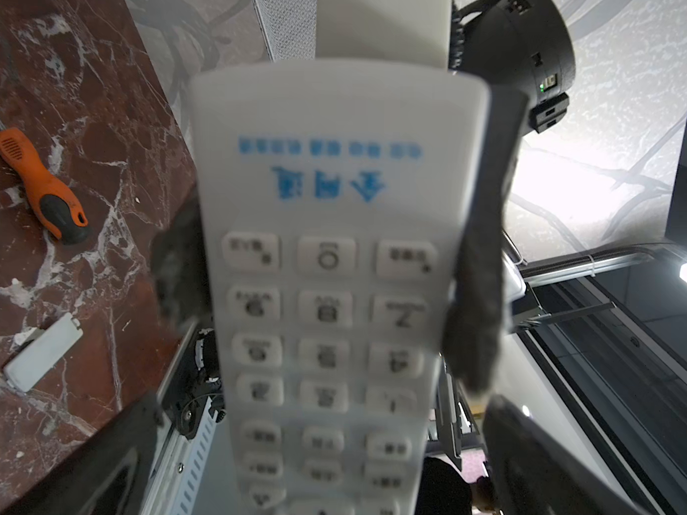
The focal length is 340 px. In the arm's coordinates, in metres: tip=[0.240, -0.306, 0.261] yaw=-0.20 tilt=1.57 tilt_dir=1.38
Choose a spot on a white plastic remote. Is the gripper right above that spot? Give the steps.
White plastic remote: pixel (338, 147)
Spot straight below the gripper: left of the picture
Error right in the picture ~ -0.069 m, ignoring height (the point only appears right of the landing spot because of the viewpoint)
Error up in the picture ~ -0.008 m
Picture right, in the arm's axes = (cos(yaw), sin(yaw)) = (cos(-0.20), sin(-0.20)) = (0.980, -0.199)
Picture up, in the arm's axes = (-sin(yaw), cos(yaw)) = (0.199, 0.980)
Move = error right * picture right + error up * picture up = -0.069 * (0.980, -0.199) + (-0.008) * (0.199, 0.980) = (-0.069, 0.006) m
Target = tip + move = (0.240, -0.306) + (-0.069, 0.006) = (0.171, -0.300) m
Length of the move = sqrt((-0.069)**2 + 0.006**2) = 0.069 m
Lined up (within 0.02 m)? 0.069 >= 0.02, so no
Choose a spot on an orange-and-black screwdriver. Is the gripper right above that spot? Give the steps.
Orange-and-black screwdriver: pixel (53, 201)
Spot straight below the gripper: left of the picture
Error right in the picture ~ -0.040 m, ignoring height (the point only appears right of the landing spot because of the viewpoint)
Error up in the picture ~ 0.208 m
Picture right, in the arm's axes = (cos(yaw), sin(yaw)) = (cos(-0.20), sin(-0.20)) = (0.980, -0.199)
Picture up, in the arm's axes = (-sin(yaw), cos(yaw)) = (0.199, 0.980)
Move = error right * picture right + error up * picture up = -0.040 * (0.980, -0.199) + 0.208 * (0.199, 0.980) = (0.002, 0.212) m
Target = tip + move = (0.240, -0.306) + (0.002, 0.212) = (0.242, -0.094) m
Length of the move = sqrt(0.002**2 + 0.212**2) = 0.212 m
Lined up (within 0.02 m)? 0.212 >= 0.02, so no
